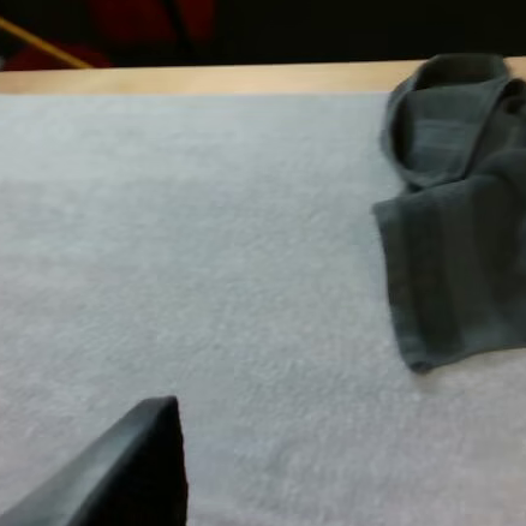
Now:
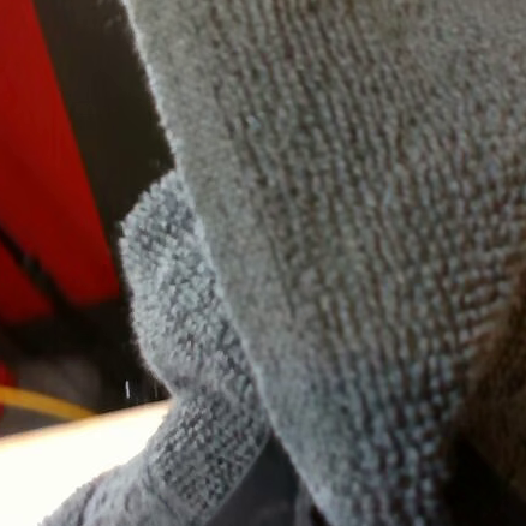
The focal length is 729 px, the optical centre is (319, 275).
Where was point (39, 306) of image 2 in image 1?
[158, 34]
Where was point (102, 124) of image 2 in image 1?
out of view
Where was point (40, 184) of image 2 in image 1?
out of view
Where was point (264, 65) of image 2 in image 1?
out of view
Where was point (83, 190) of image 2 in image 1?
out of view
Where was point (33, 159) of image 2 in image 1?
out of view
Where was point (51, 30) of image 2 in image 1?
out of view
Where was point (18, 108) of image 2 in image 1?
out of view
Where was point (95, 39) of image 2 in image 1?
out of view
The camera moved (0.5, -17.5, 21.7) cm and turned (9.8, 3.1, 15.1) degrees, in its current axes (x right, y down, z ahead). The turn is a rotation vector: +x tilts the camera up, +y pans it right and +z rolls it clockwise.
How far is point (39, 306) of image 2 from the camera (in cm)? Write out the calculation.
In image 1: (158, 34)
Lens distortion: small
With the camera's turn undone = (158, 34) rotated by (-9.8, -3.1, -15.1) degrees = (83, 216)
Disparity in y = 216 - 306 = -90 px
Pixels from centre = 216 - 275 = -59 px
Depth = (focal length * move down - pixels from centre * move ahead) / disparity = (729 * (-17.5) - (-59) * 21.7) / (-90) = (-12757.5 - (-1280.3)) / (-90) = -11477.2 / (-90) = 127.5 cm
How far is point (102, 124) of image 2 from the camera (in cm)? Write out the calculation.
In image 1: out of view, so can't triangulate
Depth by eye ~ 112.0 cm
